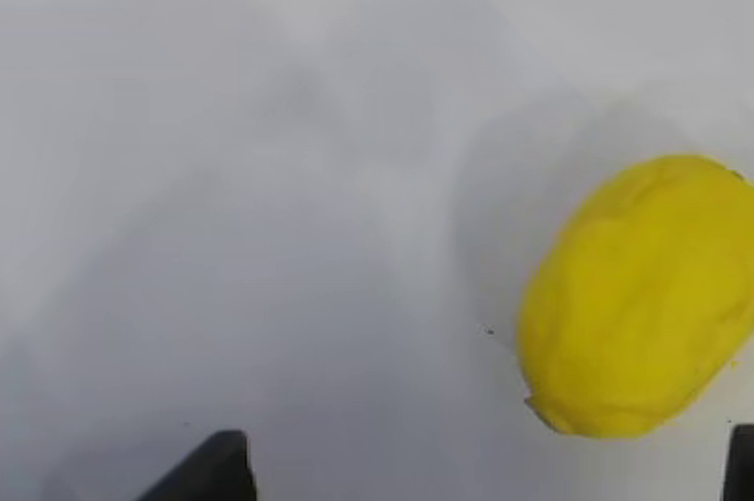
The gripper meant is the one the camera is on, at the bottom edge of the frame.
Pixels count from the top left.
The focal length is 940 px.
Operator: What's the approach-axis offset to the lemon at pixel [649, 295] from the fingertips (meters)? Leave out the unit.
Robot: 0.078
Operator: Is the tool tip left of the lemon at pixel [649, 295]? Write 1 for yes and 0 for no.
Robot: 1
